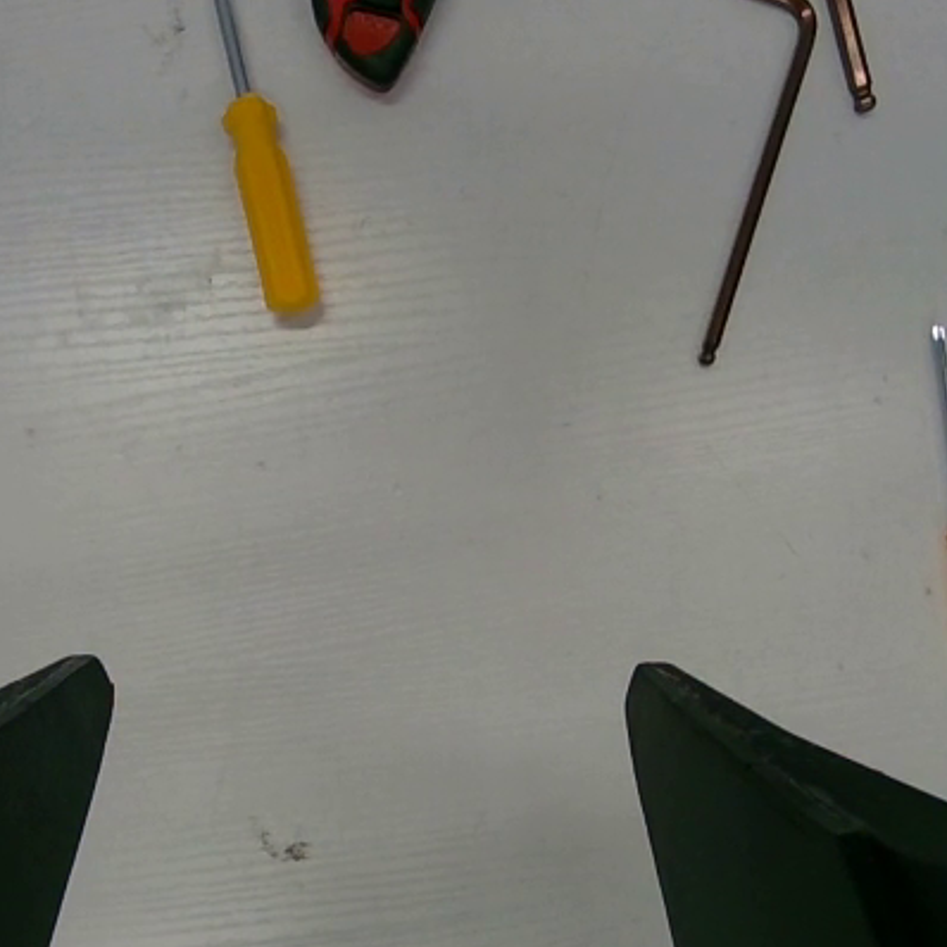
If the picture were reflected across its vertical centre line, is the red-and-black handle @ (x=369, y=24) then to the left or right of the hex key @ (x=734, y=272)?

right

Which way would a fan aimed from the red-and-black handle @ (x=369, y=24) at the hex key @ (x=734, y=272) push the air, left or right as seen by the camera?

right

